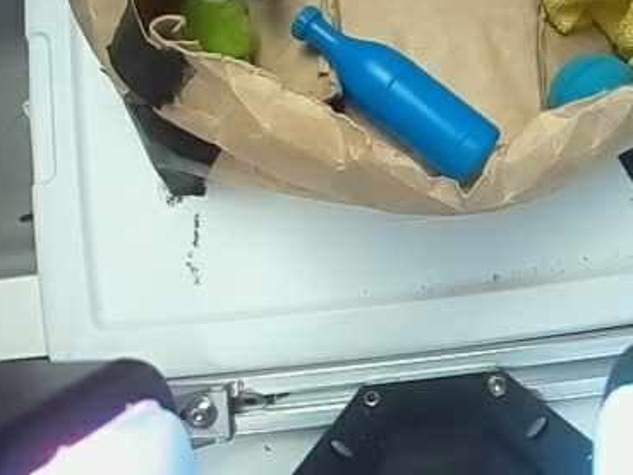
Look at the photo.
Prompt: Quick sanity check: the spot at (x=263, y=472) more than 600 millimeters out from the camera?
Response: No

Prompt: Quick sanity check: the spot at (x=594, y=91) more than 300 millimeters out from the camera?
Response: No

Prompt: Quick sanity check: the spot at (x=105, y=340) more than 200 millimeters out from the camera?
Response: Yes

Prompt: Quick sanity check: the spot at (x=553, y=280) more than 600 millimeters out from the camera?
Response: No

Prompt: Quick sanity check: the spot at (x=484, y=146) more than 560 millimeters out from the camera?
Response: No

